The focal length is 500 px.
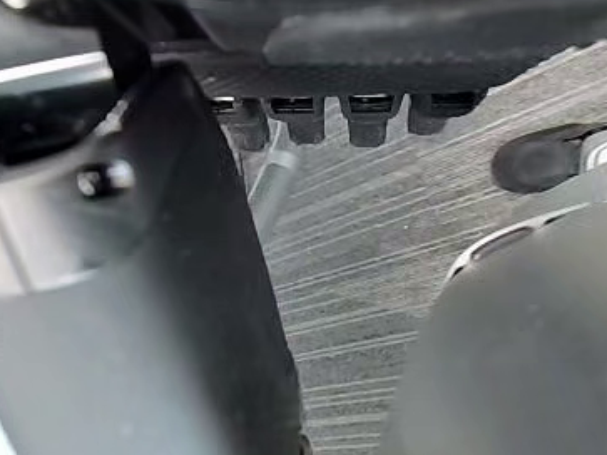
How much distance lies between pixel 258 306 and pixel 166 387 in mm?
19

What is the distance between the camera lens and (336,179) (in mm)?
703

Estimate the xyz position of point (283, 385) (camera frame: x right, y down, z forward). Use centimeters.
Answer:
(-0.3, 2.4, 7.5)

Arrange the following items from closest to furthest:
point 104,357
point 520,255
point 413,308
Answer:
point 104,357 < point 520,255 < point 413,308

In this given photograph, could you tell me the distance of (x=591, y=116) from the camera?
51.3 centimetres

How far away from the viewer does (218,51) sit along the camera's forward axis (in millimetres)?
73

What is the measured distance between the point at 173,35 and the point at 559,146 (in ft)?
1.802

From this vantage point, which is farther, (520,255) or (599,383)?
(520,255)

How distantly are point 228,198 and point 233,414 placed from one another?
27 mm

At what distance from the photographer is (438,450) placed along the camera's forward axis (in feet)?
0.233

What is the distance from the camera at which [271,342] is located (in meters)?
0.072

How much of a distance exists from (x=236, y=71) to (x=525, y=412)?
0.227 feet

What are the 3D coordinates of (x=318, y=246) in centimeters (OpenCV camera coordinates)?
(2.2, 3.0, 74.1)

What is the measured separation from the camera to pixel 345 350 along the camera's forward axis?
0.748 metres

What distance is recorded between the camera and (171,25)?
62 mm

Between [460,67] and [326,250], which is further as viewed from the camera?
[326,250]

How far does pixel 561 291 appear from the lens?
0.282 ft

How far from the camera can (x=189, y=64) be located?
0.078 metres

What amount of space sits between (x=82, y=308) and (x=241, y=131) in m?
0.082

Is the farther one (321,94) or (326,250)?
(326,250)

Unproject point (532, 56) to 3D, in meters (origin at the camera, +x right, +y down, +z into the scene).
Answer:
(0.031, -0.023, 0.067)

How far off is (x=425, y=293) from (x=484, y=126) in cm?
22.5

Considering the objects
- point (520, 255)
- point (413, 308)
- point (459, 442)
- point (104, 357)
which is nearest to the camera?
point (104, 357)
